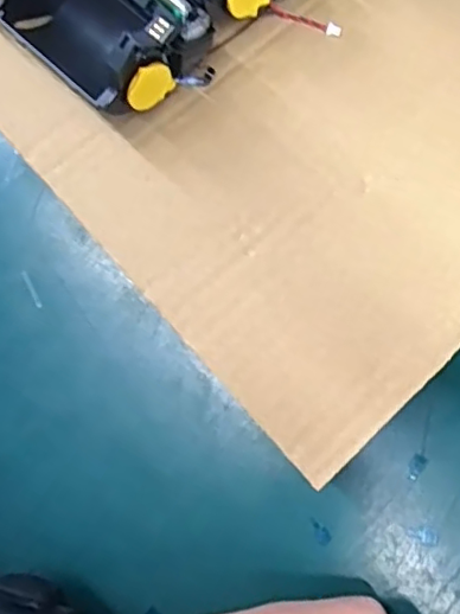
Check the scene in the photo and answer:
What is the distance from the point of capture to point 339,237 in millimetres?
248

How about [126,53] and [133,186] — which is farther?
[133,186]

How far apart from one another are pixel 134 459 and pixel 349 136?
0.163 metres

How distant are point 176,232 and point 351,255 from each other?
6.7 cm

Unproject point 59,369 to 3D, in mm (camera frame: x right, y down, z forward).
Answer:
(-75, 27, 305)

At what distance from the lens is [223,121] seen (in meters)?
0.261

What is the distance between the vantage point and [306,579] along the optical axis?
0.924 feet

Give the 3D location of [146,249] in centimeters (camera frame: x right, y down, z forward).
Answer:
(-3.1, -2.2, 25.0)

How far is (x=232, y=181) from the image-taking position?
0.254 meters

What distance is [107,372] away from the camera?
0.303 m

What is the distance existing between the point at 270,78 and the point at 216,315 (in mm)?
101

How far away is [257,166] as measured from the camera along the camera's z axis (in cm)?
25.4

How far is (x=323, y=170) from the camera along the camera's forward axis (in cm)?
25.2

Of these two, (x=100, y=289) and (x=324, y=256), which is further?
(x=100, y=289)

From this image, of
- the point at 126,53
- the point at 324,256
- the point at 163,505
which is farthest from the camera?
the point at 163,505

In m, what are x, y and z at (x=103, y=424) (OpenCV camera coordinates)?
(-0.054, 0.050, 0.298)

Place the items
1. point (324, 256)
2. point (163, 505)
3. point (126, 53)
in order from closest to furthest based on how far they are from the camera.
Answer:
point (126, 53)
point (324, 256)
point (163, 505)

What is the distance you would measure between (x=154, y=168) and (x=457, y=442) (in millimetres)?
170

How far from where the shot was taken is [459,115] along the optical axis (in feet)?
0.836

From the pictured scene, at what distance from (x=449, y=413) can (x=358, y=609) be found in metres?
0.085

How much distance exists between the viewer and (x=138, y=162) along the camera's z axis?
0.260 metres

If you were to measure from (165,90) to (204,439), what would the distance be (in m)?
0.147

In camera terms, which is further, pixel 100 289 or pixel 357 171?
pixel 100 289
